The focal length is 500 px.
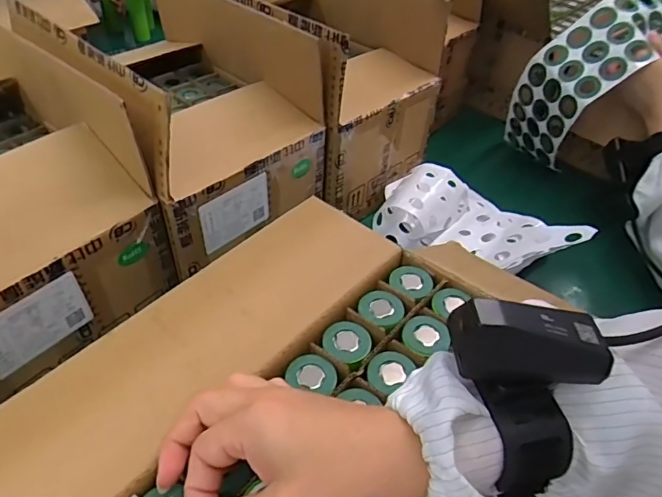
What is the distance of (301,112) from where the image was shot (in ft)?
1.712

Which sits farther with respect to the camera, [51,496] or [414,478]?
[51,496]

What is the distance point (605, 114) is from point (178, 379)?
614 millimetres

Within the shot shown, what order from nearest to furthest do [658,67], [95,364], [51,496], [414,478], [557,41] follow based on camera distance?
[414,478]
[51,496]
[95,364]
[658,67]
[557,41]

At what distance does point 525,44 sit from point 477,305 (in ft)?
2.112

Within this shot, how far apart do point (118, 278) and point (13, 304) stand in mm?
83

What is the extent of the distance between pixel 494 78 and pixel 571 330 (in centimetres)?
67.4

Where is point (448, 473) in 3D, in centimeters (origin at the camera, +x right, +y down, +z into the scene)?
(4.9, 9.2, 20.7)

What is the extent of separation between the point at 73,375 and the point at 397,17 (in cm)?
51.6

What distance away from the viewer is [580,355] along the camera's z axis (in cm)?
22.7

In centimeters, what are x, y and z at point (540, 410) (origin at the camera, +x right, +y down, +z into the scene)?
(9.9, 7.6, 23.7)

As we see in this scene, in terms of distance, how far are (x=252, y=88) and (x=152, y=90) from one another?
168mm

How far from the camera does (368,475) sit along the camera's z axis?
219mm

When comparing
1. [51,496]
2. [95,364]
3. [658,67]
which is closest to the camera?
[51,496]

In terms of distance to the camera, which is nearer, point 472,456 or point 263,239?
point 472,456

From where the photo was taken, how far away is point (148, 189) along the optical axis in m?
0.423

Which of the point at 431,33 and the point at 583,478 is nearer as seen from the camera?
the point at 583,478

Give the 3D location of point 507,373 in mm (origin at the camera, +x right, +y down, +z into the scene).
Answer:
(81, 57, 230)

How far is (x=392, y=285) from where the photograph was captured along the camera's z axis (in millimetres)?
374

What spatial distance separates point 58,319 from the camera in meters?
0.404

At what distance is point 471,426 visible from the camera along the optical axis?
23.1cm

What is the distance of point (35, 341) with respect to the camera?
39.6 cm

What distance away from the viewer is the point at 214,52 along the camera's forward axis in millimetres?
582
